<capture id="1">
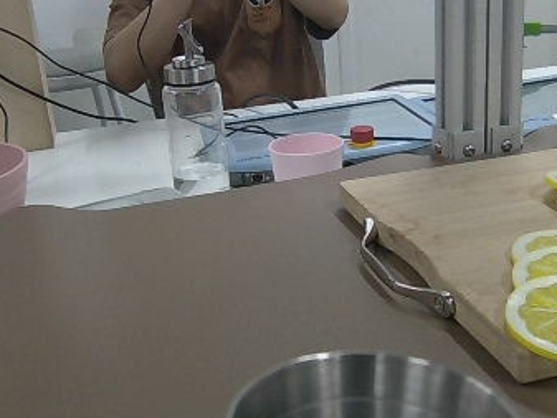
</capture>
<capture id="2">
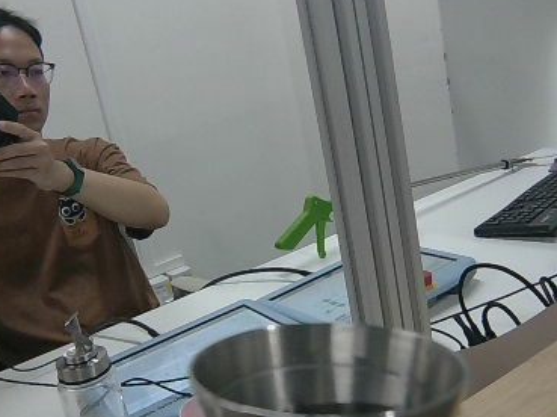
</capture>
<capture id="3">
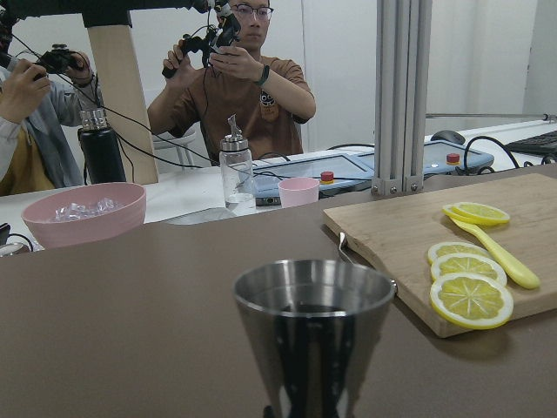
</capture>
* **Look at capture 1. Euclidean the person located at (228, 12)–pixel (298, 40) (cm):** 14.8
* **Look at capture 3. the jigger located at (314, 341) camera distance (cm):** 13.4
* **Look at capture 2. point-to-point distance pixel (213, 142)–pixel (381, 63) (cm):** 219.5
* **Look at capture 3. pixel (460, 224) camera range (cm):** 41.6
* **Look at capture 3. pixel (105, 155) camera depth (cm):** 83.9
